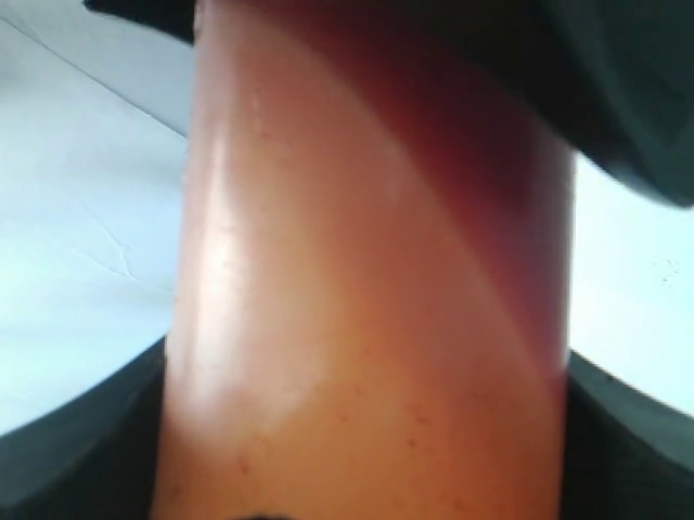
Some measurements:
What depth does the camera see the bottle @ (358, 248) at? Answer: About 8 centimeters from the camera.
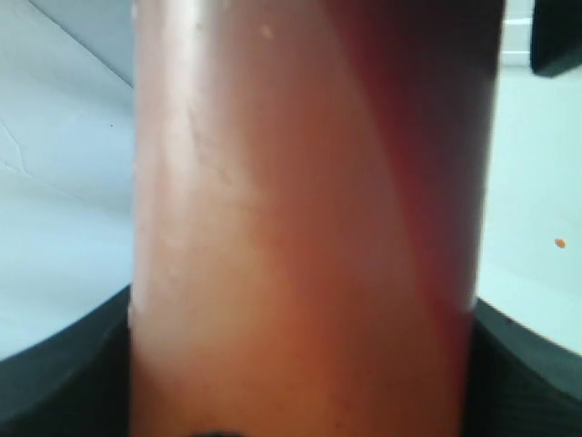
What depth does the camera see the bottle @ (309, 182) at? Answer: About 7 centimeters from the camera.
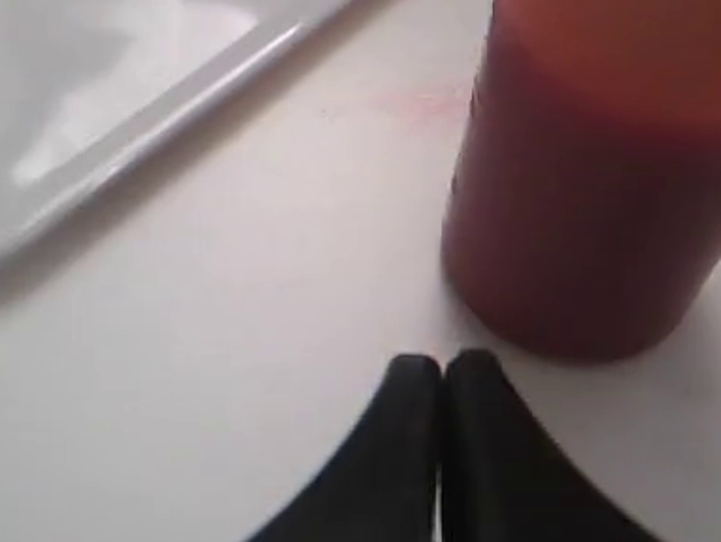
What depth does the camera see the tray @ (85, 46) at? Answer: About 29 centimeters from the camera.
